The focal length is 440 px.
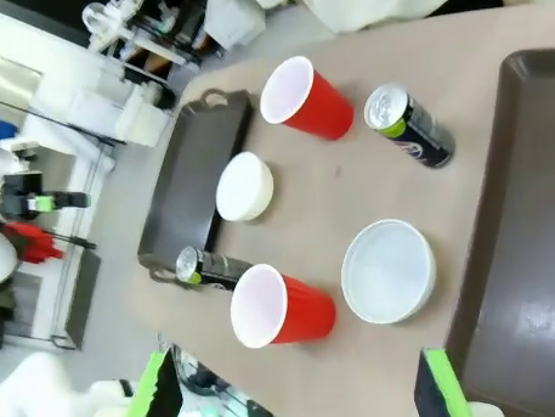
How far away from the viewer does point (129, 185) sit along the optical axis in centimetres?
383.3

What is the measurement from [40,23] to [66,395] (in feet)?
12.725

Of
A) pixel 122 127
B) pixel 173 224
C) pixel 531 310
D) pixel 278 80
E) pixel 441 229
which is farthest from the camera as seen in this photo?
pixel 122 127

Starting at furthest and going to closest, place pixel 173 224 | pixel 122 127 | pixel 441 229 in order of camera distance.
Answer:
pixel 122 127 → pixel 173 224 → pixel 441 229

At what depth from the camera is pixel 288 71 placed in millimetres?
576

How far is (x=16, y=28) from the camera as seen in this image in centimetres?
338.7

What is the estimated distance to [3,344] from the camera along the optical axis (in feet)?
12.578

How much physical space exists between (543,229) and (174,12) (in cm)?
314.0

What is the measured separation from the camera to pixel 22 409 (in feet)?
2.293

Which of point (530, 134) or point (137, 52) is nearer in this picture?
point (530, 134)

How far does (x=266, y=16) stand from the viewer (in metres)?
2.693

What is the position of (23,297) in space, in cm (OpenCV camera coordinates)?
(-260.6, 86.9, 393.4)

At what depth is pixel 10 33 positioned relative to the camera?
11.026 feet

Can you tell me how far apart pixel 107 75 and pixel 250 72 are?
3746mm

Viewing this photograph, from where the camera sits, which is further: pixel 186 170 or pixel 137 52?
pixel 137 52

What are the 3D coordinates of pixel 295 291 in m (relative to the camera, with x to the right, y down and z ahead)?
(0.020, 0.094, 0.494)

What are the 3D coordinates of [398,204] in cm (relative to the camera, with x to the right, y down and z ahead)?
(14.7, -0.5, 51.9)

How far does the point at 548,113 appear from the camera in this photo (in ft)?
1.302

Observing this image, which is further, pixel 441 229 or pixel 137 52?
pixel 137 52

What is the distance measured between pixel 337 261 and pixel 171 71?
3403mm

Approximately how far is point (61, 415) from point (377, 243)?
66.3 centimetres

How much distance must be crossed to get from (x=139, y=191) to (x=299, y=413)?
332.3 centimetres

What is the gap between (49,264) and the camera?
4.064 meters
